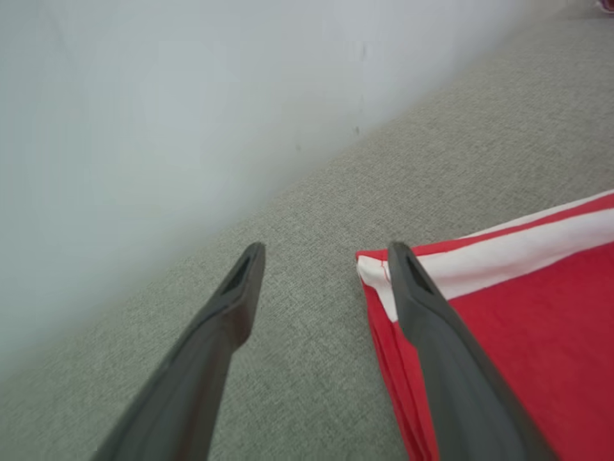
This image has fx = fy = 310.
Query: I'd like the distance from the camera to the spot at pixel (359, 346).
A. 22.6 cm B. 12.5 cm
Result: B
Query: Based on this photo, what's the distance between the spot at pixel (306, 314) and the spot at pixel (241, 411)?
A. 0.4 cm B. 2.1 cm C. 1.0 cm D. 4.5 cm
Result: D
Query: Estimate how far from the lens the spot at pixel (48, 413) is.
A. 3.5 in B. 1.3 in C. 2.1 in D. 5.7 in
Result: D
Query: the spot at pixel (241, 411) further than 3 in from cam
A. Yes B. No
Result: A
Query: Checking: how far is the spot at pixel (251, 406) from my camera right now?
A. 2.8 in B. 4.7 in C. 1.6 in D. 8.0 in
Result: B
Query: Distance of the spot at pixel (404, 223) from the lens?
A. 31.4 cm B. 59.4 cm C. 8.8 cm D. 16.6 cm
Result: D
